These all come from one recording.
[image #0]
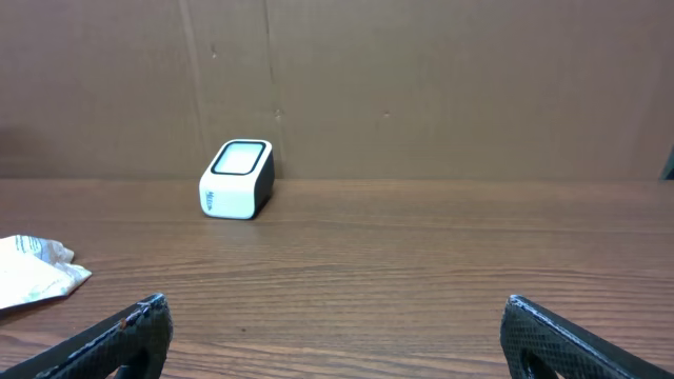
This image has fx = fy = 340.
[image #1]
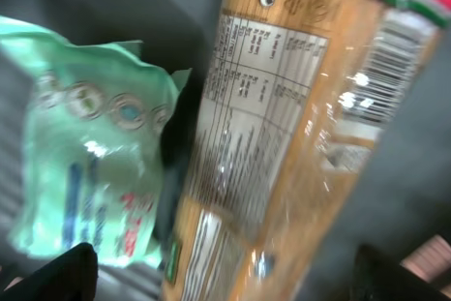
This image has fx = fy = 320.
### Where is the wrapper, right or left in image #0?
left

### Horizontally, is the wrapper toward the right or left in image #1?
right

